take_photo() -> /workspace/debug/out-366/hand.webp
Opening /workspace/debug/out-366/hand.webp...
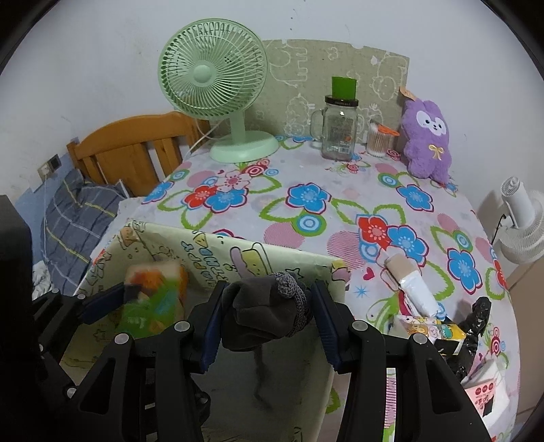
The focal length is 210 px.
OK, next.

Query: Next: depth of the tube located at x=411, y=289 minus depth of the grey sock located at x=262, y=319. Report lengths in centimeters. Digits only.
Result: 10.4
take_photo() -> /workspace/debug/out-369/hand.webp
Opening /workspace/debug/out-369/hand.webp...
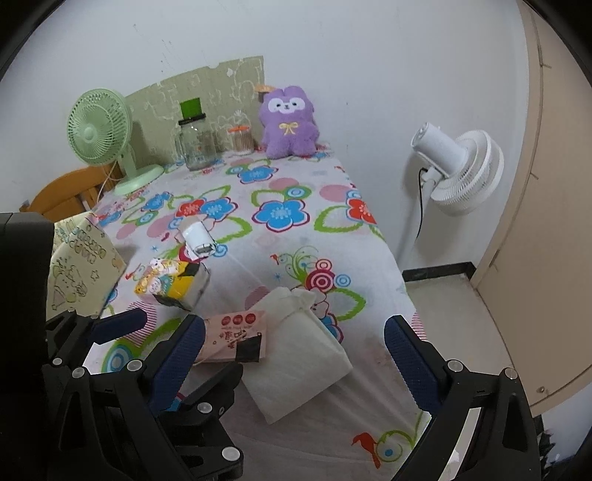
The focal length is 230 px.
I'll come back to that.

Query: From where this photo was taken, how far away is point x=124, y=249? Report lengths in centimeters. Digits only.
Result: 29.2
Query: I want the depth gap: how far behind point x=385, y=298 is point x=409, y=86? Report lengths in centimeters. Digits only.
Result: 29.0
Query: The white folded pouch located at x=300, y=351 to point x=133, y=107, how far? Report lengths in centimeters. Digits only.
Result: 81.2
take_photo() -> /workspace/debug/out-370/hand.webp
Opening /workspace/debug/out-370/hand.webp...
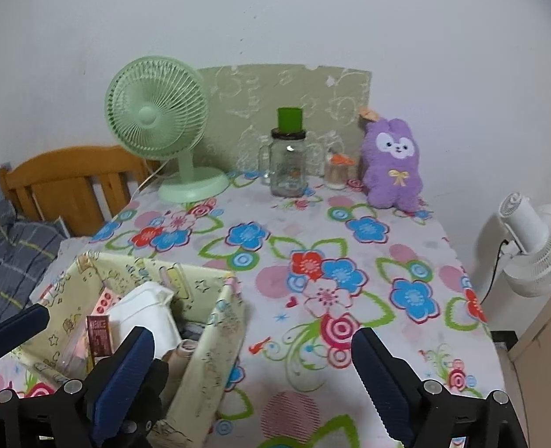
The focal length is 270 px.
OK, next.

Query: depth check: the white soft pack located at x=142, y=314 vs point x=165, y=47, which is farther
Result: point x=165, y=47
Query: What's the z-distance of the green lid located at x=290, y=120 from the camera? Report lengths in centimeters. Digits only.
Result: 50.7
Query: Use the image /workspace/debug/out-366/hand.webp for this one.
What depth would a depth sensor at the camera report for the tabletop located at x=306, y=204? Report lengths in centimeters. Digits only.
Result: 32.6
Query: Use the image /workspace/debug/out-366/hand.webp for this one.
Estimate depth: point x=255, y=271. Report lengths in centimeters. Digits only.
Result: 15.4
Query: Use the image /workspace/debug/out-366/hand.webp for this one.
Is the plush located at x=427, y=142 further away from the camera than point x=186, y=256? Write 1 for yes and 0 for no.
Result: 1
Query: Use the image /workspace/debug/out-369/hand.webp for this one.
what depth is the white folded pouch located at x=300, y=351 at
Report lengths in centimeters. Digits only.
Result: 14.2
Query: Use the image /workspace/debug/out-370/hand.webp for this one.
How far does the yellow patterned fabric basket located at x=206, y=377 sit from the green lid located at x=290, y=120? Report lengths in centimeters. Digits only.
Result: 46.9
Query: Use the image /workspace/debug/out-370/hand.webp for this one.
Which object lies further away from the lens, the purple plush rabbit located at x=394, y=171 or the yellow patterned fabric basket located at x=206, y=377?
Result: purple plush rabbit
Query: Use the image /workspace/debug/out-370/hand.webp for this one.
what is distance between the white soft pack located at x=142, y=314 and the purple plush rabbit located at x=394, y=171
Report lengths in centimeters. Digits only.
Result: 52.0
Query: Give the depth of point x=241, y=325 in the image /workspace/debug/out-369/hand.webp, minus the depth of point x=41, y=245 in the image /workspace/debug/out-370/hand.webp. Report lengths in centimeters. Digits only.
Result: -53.3
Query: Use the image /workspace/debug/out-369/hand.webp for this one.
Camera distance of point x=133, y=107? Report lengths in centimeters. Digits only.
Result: 47.8
